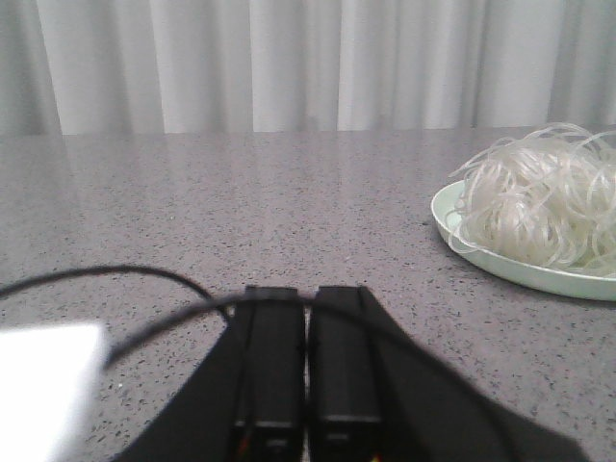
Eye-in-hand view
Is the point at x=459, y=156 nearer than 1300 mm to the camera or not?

Yes

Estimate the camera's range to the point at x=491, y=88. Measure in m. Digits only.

0.708

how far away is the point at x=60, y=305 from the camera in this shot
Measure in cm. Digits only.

29.0

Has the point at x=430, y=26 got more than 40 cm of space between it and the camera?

Yes

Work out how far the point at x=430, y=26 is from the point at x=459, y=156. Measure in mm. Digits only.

218

